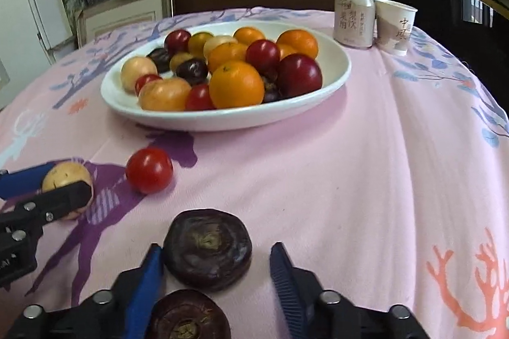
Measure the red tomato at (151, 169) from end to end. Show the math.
Actual size ≈ 3.1 cm
Opposite edges: (126, 178), (172, 162)
Size in pixels = √((172 - 126)² + (178 - 162)²) = 49 px
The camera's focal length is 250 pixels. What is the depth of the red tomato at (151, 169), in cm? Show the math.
Depth = focal length · actual size / size in pixels = 250 · 3.1 / 49 = 15.8 cm
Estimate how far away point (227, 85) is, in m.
0.148
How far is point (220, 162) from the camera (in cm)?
17.5
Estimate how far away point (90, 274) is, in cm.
13.3
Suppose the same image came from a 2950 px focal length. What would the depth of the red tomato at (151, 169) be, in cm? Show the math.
Depth = focal length · actual size / size in pixels = 2950 · 3.1 / 49 = 186.6 cm
